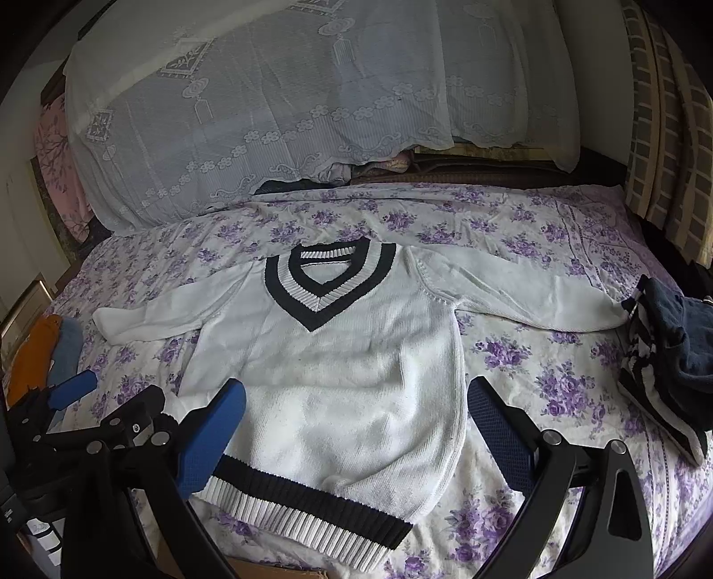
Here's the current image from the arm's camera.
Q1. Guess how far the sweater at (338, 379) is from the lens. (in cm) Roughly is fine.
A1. Somewhere near 28 cm.

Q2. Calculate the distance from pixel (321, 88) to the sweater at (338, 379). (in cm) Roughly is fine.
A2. Straight line: 71 cm.

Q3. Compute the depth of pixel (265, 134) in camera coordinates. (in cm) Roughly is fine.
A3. It's about 66 cm away.

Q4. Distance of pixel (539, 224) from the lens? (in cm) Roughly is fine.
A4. It's 43 cm away.

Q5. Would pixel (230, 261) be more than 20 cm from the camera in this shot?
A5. Yes

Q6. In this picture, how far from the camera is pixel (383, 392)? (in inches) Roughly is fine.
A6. Maybe 10 in.

